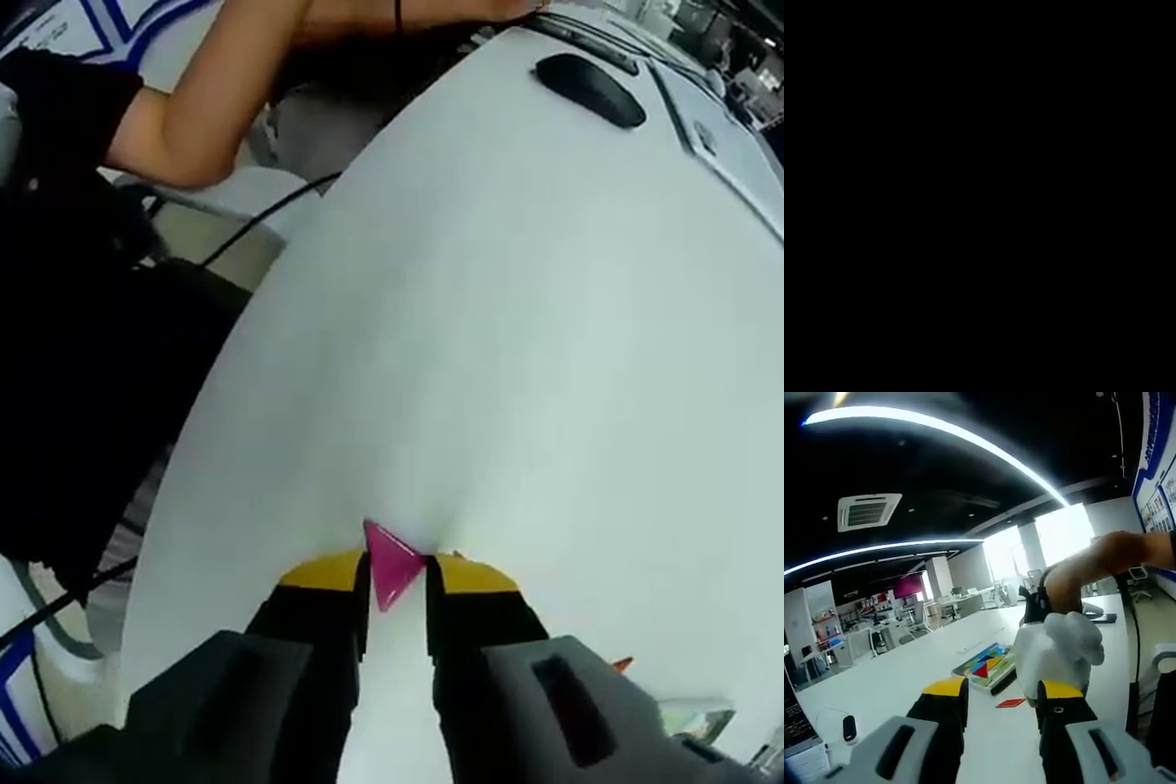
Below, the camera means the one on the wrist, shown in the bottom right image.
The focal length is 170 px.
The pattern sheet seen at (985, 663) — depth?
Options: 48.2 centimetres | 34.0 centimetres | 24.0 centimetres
48.2 centimetres
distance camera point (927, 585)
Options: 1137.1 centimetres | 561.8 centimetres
561.8 centimetres
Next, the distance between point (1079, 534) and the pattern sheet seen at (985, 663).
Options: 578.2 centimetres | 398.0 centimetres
398.0 centimetres
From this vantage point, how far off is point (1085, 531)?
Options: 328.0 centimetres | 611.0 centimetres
328.0 centimetres
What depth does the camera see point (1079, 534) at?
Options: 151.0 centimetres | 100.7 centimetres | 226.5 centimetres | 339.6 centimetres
339.6 centimetres
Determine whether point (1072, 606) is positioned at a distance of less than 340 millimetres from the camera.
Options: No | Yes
Yes
